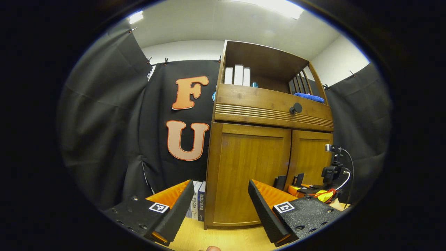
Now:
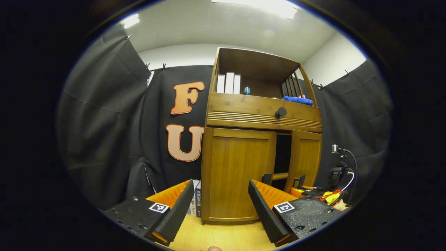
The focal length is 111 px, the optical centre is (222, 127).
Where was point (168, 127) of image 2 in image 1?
[168, 123]
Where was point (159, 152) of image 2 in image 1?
[158, 150]
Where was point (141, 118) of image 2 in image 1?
[140, 113]
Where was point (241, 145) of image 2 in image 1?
[254, 143]
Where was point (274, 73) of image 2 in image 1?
[282, 70]
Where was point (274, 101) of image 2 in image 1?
[287, 97]
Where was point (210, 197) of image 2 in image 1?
[215, 201]
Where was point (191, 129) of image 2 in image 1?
[193, 125]
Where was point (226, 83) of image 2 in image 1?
[234, 76]
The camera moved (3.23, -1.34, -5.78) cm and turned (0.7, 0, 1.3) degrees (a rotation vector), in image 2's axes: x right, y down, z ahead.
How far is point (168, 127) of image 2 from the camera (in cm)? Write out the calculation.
Match in image 1: (168, 123)
Lens distortion: too large to triangulate
Estimated depth ~ 81.7 cm
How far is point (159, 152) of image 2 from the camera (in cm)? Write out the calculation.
Match in image 1: (158, 150)
Lens distortion: too large to triangulate
Estimated depth ~ 81.5 cm
